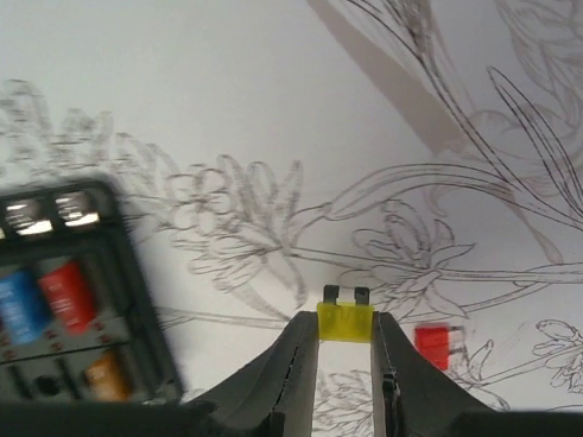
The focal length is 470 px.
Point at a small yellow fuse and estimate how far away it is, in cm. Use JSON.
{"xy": [343, 323], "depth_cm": 14.7}
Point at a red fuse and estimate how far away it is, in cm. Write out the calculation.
Position in the image: (67, 291)
Edge pixels: (55, 268), (86, 329)
Size in the image = √((86 - 55)² + (329 - 268)²) = 68 px
Physical size ≈ 1.9 cm
Distance from the camera = focal length × physical size / size in the image = 470 × 1.9 / 68 = 13.1 cm
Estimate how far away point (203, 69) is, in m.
0.134
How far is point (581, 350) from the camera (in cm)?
18.1
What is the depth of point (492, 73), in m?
0.139
